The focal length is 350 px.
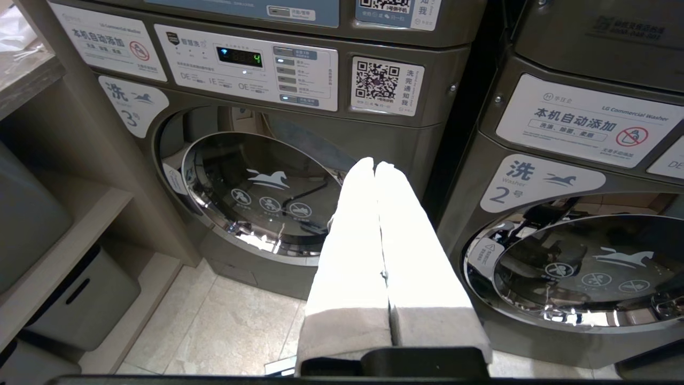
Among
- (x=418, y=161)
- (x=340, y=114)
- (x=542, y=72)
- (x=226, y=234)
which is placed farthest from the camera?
(x=226, y=234)

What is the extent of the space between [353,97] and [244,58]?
0.553 feet

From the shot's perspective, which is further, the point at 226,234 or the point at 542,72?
the point at 226,234

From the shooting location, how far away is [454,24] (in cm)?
42.5

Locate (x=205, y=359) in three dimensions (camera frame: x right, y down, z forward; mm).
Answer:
(-447, 537, 1144)

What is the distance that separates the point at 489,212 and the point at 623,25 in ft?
1.167

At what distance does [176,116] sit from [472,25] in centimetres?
53.2

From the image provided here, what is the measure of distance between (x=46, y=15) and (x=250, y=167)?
0.406 metres

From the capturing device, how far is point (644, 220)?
1.918ft

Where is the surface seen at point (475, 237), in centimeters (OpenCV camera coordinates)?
(27.8, 8.9, 72.9)

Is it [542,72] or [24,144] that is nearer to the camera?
[542,72]

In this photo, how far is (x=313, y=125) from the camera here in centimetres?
58.9

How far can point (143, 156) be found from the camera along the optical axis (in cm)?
80.6

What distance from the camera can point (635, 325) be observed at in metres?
0.806

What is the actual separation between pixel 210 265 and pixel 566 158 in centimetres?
113.6

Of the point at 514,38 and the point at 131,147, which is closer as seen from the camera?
the point at 514,38

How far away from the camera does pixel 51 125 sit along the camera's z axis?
80.3 centimetres

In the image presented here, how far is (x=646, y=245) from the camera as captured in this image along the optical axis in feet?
2.076

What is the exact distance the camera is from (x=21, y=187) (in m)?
0.752

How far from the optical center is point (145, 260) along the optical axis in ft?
4.284

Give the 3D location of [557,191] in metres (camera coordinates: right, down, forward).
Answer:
(0.348, -0.005, 0.566)

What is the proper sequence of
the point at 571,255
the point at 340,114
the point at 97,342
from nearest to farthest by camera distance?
the point at 340,114, the point at 571,255, the point at 97,342

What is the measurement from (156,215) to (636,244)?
1.161 metres
